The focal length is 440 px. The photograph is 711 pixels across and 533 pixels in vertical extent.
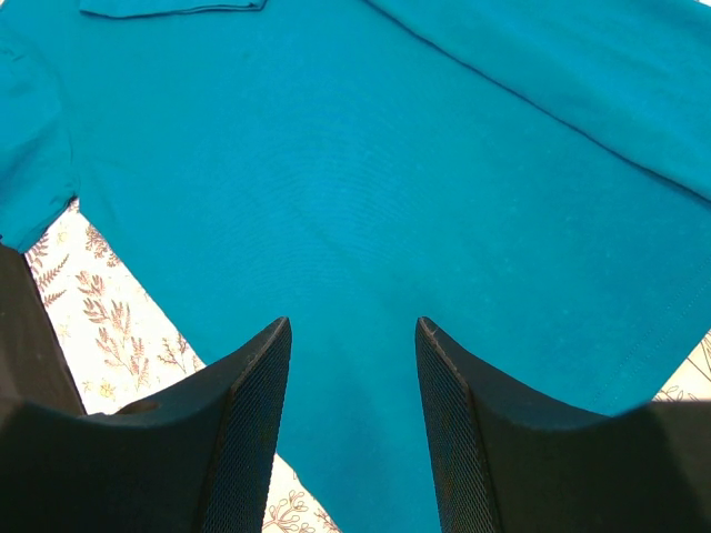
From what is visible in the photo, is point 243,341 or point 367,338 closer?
point 367,338

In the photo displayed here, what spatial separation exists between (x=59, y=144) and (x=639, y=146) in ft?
1.35

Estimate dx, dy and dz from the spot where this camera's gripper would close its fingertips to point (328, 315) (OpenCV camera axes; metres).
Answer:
(-0.016, 0.008, 0.118)

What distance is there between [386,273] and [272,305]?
7.6 cm

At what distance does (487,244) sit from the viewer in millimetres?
249

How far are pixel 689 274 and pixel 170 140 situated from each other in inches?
13.40

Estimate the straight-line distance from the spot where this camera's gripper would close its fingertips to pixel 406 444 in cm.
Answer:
12.4

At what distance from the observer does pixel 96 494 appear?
0.149 feet

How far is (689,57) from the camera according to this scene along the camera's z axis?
23.3cm

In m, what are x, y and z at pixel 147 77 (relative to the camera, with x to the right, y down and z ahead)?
(-0.165, -0.153, 0.341)

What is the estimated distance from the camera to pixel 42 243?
1.123ft

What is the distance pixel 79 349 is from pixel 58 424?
1.079ft

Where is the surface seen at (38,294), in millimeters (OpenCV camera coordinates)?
(-247, 18, 336)

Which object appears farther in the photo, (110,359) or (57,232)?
(57,232)

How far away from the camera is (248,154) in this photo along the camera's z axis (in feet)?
0.99

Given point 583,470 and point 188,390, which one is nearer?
point 583,470

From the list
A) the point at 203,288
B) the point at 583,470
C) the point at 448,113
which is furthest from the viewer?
the point at 203,288

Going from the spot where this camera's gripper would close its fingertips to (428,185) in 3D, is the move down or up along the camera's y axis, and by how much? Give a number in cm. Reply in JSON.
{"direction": "up", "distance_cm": 7.1}

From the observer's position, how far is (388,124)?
0.28m

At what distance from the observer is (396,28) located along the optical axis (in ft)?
0.95

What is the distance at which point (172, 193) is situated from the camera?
315 millimetres

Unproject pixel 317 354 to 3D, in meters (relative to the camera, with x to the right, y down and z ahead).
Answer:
(-0.024, 0.051, 0.265)

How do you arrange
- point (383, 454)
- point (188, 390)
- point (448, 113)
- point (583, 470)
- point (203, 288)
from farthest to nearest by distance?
point (203, 288)
point (448, 113)
point (383, 454)
point (188, 390)
point (583, 470)

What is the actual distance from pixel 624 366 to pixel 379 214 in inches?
6.16

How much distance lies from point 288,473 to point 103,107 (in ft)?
1.03

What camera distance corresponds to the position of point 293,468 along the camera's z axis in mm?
257

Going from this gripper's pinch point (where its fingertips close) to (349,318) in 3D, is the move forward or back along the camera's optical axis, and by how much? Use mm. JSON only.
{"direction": "forward", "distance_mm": 114}
